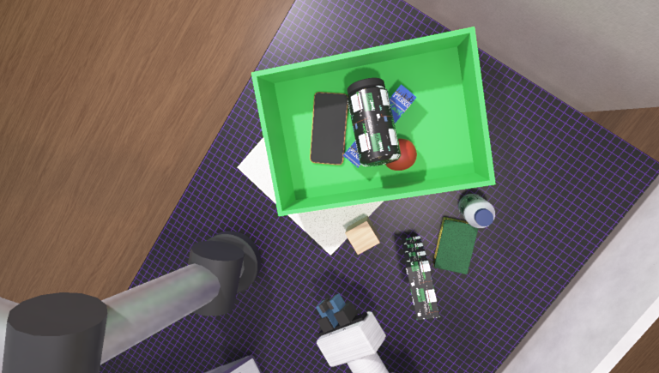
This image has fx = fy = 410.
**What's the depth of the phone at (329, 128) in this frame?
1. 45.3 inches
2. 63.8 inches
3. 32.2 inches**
3

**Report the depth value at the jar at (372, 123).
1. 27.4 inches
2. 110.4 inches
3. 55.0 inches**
1

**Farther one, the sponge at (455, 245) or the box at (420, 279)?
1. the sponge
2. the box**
1

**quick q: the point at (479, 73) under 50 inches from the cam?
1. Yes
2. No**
1

